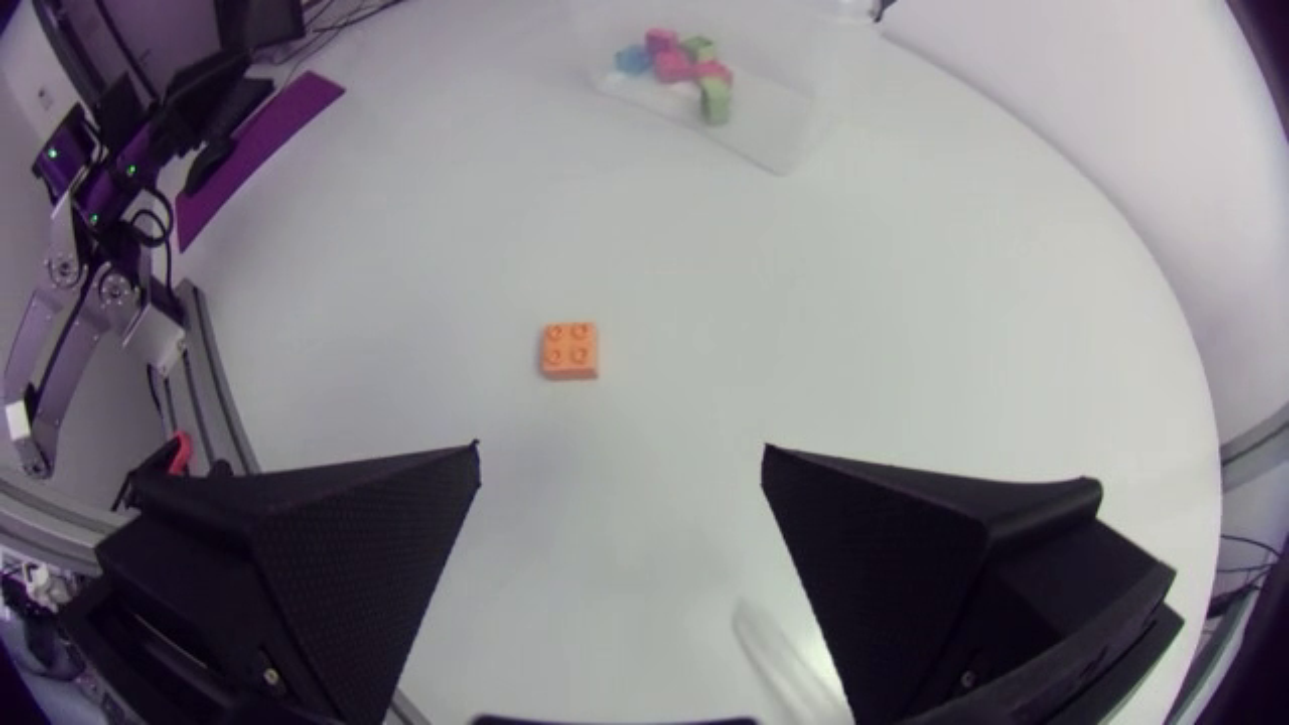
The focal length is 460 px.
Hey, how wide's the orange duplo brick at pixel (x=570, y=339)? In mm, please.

34 millimeters wide.

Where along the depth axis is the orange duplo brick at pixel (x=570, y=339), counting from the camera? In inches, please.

The depth is 11.4 inches.

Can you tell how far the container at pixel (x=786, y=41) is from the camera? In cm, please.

Roughly 24.4 centimeters from the viewpoint.

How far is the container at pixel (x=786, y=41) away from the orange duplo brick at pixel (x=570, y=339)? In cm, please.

Roughly 24.8 centimeters in a straight line.

